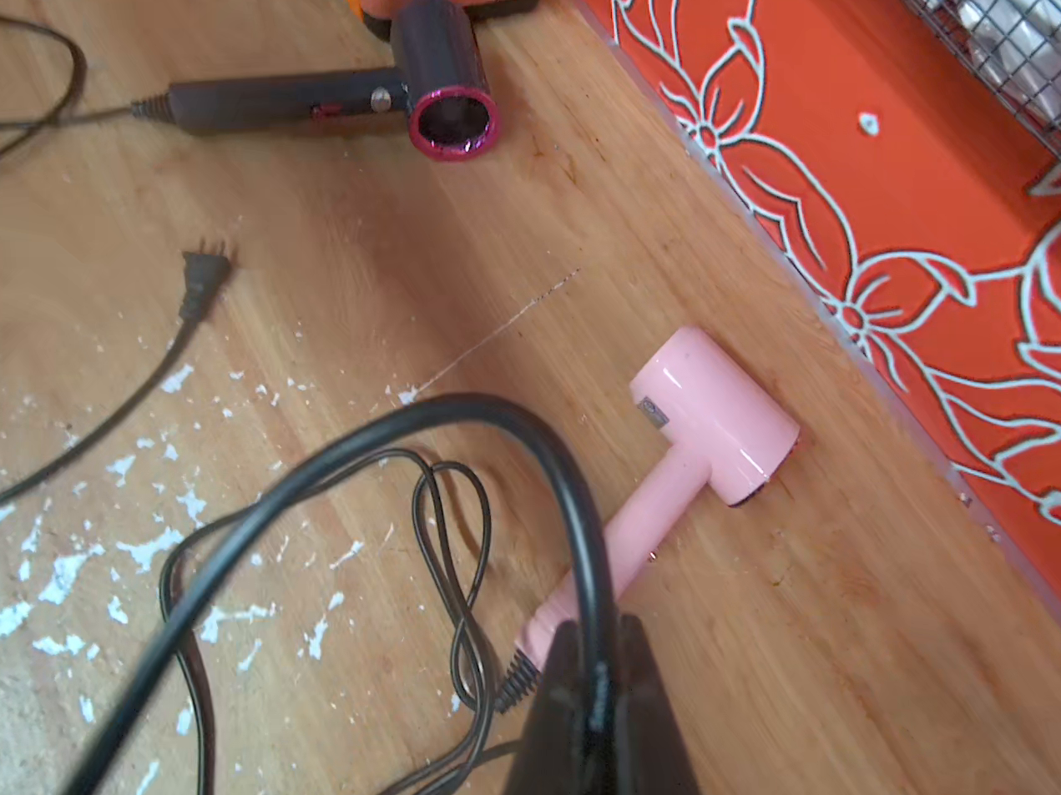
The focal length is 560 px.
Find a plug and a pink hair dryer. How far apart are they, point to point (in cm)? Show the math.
Plug: pixel (208, 267), depth: about 38.1 cm
Pink hair dryer: pixel (730, 434), depth: about 38.5 cm
Gap across the image: about 37.1 cm
Depth gap = 38.5 - 38.1 = 0.4 cm
Total distance = sqrt(gap across the image^2 + depth gap^2) = sqrt(37.1^2 + 0.4^2) = 37.1 cm
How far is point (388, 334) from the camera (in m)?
0.411
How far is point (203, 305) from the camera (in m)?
0.377
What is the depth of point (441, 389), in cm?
40.6
